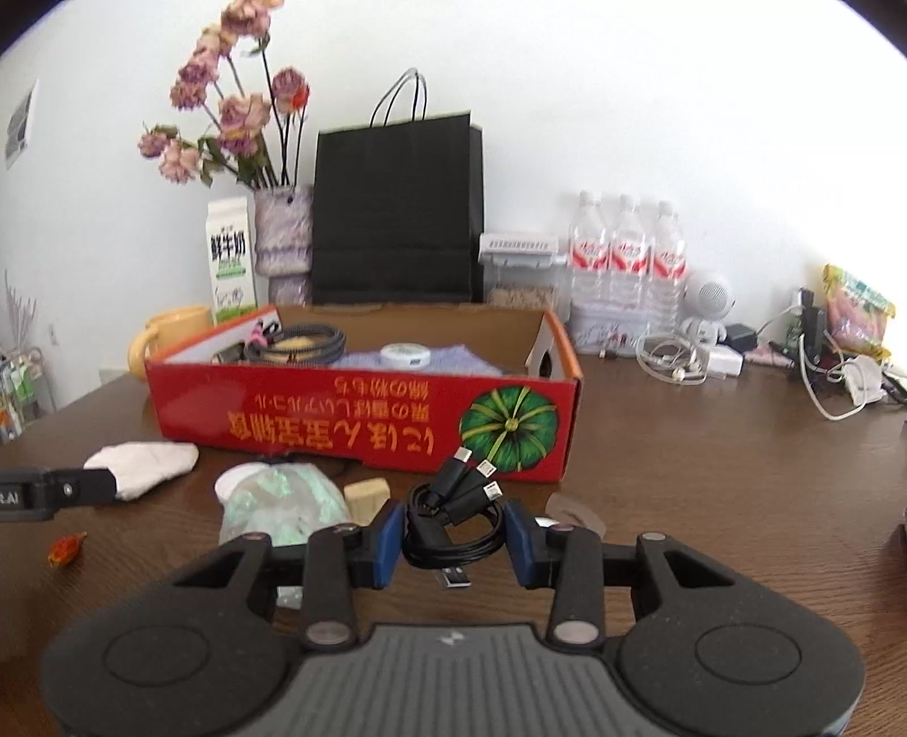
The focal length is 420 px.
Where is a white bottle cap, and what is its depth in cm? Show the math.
Pixel: (401, 356)
Edge pixels: (381, 357), (430, 357)
Size in the image = 430 − 381 = 49 px
True size ≈ 3.8 cm
Distance = focal length × true size ÷ size in the image = 420 × 3.8 ÷ 49 = 32.6 cm
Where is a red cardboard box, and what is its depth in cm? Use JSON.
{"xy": [376, 418], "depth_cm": 26.1}
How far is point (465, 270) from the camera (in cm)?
56.1
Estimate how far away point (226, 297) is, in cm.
59.9
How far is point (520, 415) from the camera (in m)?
0.247
